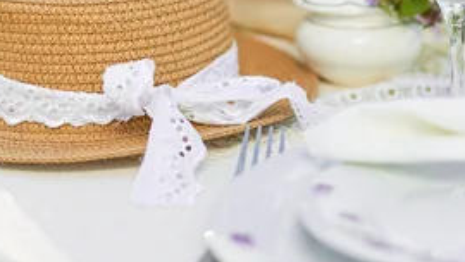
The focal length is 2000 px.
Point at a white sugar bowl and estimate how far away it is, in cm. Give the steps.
Position in the image: (352, 35)
Edges: (293, 0), (412, 66)
Apparent span = √((412 - 293)² + (66 - 0)²) = 136 px
Physical span ≈ 9.6 cm
Distance = focal length × physical span / apparent span = 2000 × 9.6 / 136 = 141.2 cm
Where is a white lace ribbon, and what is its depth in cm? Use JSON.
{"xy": [131, 102], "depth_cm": 127.4}
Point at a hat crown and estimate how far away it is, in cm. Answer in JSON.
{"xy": [88, 9], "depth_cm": 130.0}
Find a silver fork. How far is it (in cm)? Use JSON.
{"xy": [207, 261], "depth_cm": 109.5}
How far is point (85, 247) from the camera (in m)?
1.145
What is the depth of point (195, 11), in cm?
134.2
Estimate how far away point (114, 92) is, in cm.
127.2
